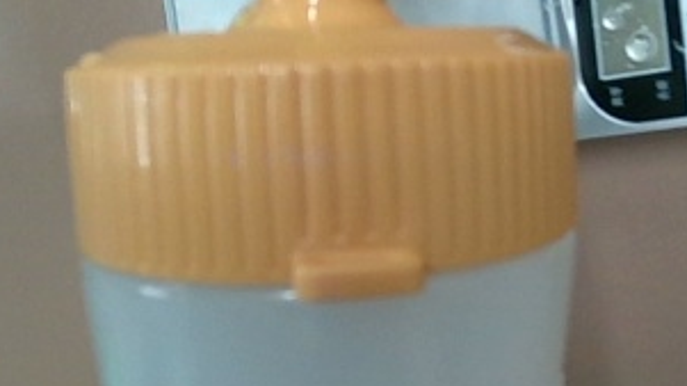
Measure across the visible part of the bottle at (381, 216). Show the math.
True size ~ 4.7 cm
Edges: (76, 216), (574, 216)
Size in pixels = 574 - 76 = 498 px
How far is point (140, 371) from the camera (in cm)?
7.9
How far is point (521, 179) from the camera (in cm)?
7.9
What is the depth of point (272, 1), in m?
0.085
